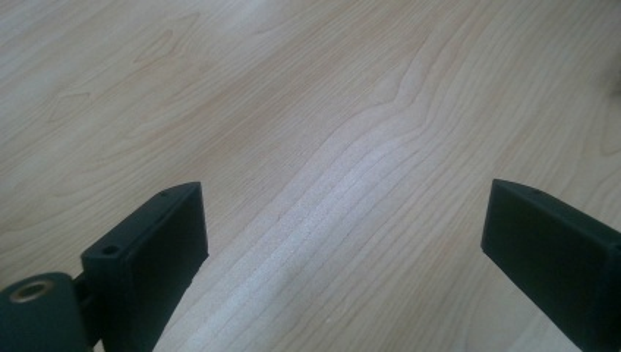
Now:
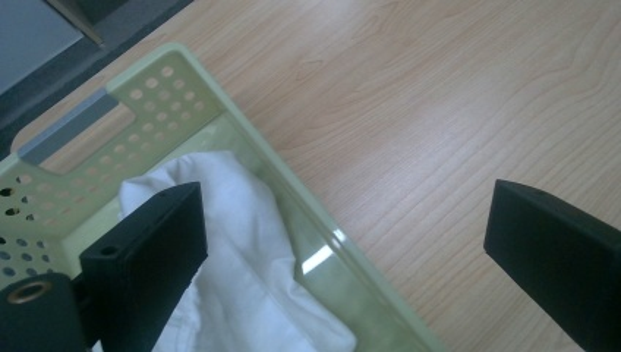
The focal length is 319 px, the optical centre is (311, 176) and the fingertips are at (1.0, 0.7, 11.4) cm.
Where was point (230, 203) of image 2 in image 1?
out of view
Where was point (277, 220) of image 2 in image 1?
out of view
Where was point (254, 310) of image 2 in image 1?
out of view
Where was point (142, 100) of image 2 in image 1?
out of view
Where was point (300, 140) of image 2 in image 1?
[39, 214]
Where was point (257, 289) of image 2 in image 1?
out of view
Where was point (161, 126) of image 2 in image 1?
out of view
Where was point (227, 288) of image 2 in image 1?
out of view
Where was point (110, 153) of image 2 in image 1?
out of view
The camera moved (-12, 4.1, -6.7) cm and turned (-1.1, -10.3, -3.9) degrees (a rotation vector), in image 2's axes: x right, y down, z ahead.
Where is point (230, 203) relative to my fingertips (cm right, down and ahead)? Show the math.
Match in image 1: out of view, so can't triangulate
Estimated depth ≈ 22.2 cm
Right of the camera = (x - centre x) * depth / focal length = (230 - 311) * 22.2 / 319 = -5.6 cm
Down from the camera = (y - centre y) * depth / focal length = (203 - 176) * 22.2 / 319 = 1.9 cm
Offset = (right, down, depth) - fingertips = (-5.6, 1.9, 22.2) - (1.0, 0.7, 11.4) = (-6.6, 1.2, 10.8) cm
If I closed now, would that point be between the fingertips? no
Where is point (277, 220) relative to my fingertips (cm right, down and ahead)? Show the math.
Match in image 1: out of view, so can't triangulate
Estimated depth ≈ 23.4 cm
Right of the camera = (x - centre x) * depth / focal length = (277 - 311) * 23.4 / 319 = -2.5 cm
Down from the camera = (y - centre y) * depth / focal length = (220 - 176) * 23.4 / 319 = 3.2 cm
Offset = (right, down, depth) - fingertips = (-2.5, 3.2, 23.4) - (1.0, 0.7, 11.4) = (-3.5, 2.5, 12.0) cm
If I closed now, would that point be between the fingertips? no
